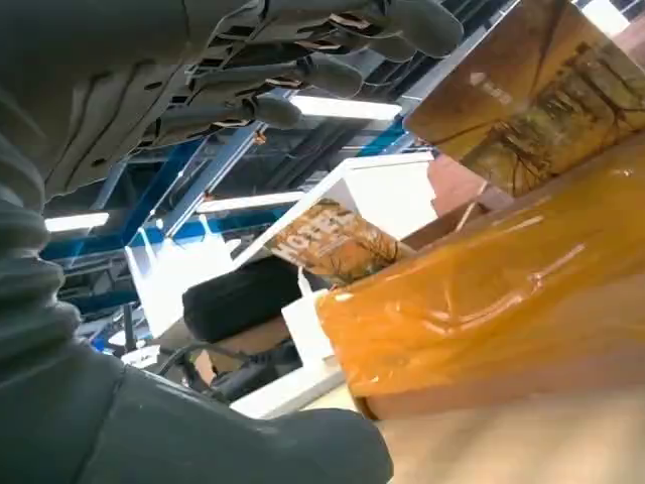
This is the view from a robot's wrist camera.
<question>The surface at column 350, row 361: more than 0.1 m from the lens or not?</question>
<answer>yes</answer>
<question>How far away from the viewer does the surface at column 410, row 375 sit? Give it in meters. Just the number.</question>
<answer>0.196</answer>
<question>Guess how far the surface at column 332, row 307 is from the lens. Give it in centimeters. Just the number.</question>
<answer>22.8</answer>
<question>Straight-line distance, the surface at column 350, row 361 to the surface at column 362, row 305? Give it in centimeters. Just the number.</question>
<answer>3.7</answer>
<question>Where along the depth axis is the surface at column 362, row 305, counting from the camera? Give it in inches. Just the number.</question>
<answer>8.3</answer>
